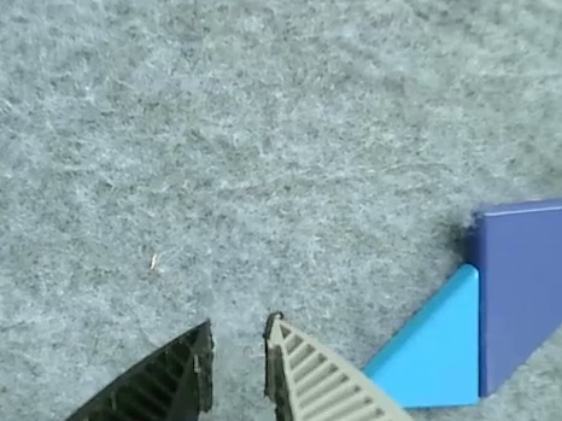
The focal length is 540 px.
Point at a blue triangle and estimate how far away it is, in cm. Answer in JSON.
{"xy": [427, 367], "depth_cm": 13.2}
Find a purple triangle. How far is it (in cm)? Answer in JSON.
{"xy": [543, 253], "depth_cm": 12.6}
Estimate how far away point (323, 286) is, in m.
0.14
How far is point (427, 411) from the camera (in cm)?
14.4
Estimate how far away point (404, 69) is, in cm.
12.8
